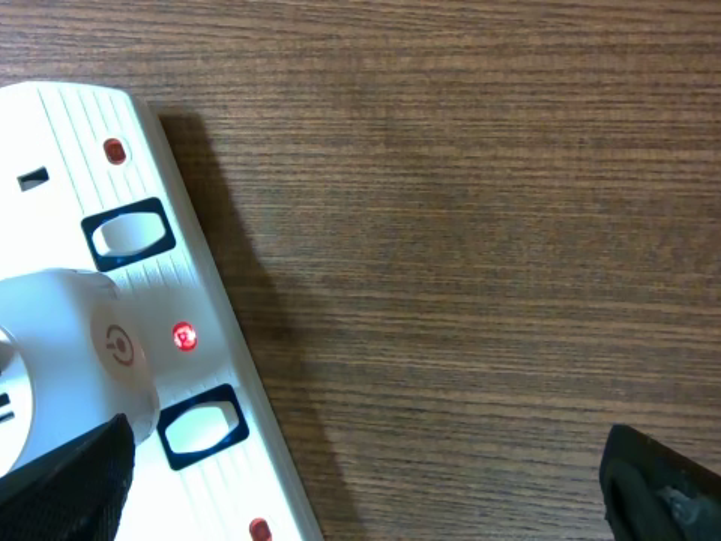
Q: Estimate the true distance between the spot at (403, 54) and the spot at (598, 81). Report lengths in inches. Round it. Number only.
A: 2
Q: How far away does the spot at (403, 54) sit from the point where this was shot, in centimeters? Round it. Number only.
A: 15
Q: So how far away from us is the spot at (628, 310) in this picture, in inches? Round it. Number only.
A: 5
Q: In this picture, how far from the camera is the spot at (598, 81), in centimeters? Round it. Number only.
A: 14
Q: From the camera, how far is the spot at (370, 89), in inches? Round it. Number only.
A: 6
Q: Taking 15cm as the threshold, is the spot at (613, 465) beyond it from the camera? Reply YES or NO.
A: NO.
